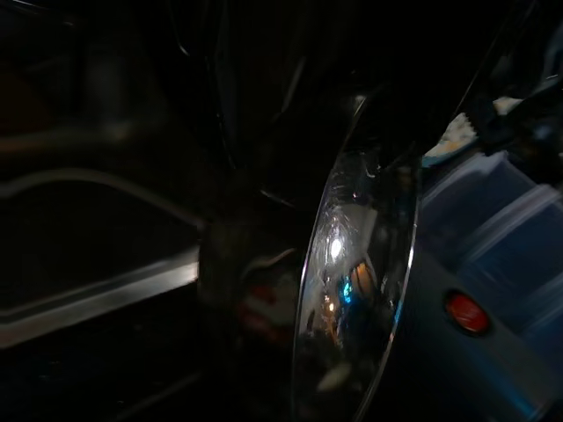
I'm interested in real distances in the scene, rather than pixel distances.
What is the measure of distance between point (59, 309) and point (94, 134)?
183 millimetres

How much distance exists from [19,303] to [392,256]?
31.4cm

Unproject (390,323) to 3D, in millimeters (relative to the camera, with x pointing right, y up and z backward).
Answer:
(68, -72, -225)

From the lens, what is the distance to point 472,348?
29.6 centimetres

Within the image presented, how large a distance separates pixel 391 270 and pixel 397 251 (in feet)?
0.043

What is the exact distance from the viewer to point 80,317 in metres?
0.319

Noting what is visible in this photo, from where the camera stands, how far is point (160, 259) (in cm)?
36.4

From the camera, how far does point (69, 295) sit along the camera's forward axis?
1.050 ft

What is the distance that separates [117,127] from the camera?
38.5 cm

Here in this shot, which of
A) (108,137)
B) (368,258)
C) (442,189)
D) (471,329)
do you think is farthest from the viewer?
(442,189)

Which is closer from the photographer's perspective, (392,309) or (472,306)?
(392,309)

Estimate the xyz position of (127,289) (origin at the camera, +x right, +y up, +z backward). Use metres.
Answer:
(-0.154, -0.077, -0.342)

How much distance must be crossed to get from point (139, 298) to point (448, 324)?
11.47 inches

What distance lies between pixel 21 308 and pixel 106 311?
6.7 cm

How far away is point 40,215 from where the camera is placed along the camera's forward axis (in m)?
0.337

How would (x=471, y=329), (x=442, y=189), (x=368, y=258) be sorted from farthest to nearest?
(x=442, y=189) → (x=471, y=329) → (x=368, y=258)

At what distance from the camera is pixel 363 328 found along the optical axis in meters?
0.218

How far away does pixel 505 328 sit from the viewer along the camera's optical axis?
0.318 meters

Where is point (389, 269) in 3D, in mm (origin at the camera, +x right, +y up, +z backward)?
(66, -37, -220)

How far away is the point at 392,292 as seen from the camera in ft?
0.735

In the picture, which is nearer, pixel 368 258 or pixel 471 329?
pixel 368 258

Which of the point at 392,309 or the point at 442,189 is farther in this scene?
the point at 442,189
